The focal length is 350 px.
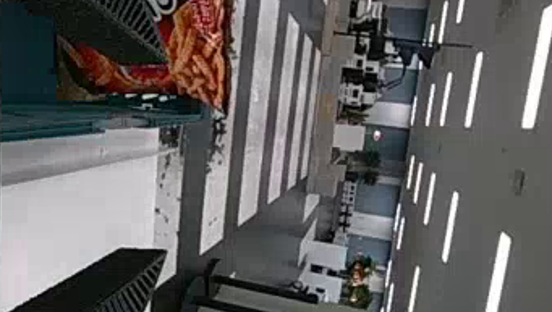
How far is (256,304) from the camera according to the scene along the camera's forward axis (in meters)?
2.99

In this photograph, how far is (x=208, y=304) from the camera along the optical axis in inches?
98.08

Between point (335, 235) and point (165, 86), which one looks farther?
point (335, 235)

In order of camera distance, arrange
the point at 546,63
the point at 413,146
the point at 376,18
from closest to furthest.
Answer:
the point at 546,63, the point at 376,18, the point at 413,146

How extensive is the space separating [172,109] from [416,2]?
15.12m

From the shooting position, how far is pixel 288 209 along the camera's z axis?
548.7cm

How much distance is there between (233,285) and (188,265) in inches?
20.66

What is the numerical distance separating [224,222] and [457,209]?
14.811 feet

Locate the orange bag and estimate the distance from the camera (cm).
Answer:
[201, 44], 40.8 cm

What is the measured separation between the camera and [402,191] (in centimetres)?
1391.5

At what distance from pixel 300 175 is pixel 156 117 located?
18.504ft

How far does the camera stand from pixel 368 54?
935.8 centimetres

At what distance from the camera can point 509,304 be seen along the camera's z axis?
11.109ft

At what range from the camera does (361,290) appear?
34.296ft

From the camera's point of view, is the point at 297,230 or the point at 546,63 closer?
the point at 546,63

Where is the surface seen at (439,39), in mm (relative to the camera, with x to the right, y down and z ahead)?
(4684, -3340, 9793)

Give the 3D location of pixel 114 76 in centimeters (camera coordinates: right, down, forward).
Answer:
(-19.0, -9.3, 42.1)

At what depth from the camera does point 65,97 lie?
17.07 inches
